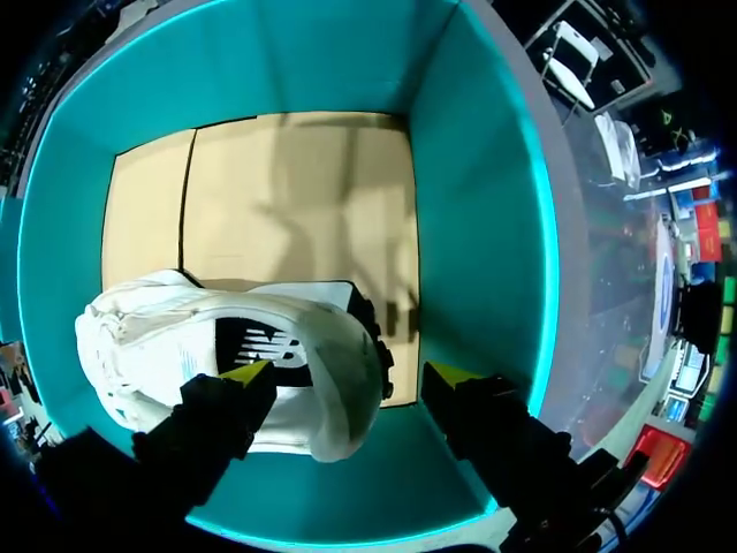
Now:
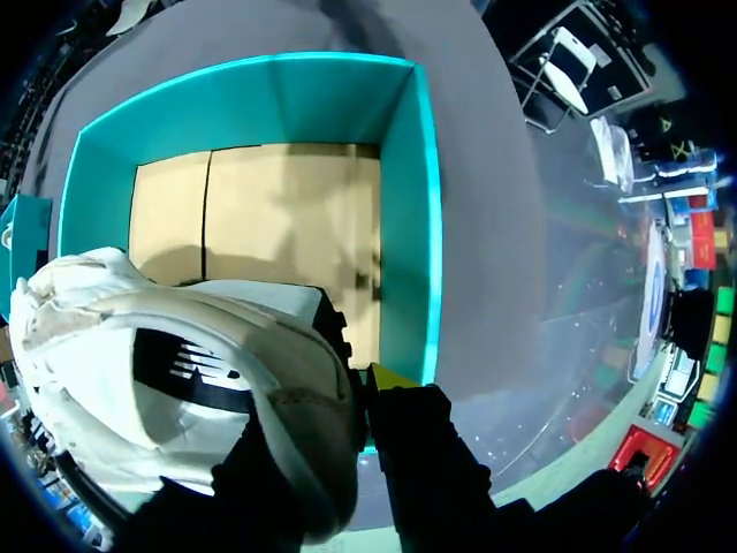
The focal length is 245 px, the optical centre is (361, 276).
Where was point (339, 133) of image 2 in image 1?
[354, 97]
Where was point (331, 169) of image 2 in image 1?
[345, 147]
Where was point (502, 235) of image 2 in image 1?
hidden
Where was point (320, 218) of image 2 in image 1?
[335, 209]
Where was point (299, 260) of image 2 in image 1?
[309, 268]
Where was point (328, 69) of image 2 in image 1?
[344, 3]
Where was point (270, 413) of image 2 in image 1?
on the gripper
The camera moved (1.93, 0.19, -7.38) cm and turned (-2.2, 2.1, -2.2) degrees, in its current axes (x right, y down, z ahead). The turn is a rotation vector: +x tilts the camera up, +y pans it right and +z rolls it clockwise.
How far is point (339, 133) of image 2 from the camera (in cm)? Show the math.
Match in image 1: (354, 97)
Lens distortion: too large to triangulate
Depth ≈ 23.9 cm
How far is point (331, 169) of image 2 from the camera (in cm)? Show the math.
Match in image 1: (345, 147)
Lens distortion: too large to triangulate
Depth ≈ 26.5 cm
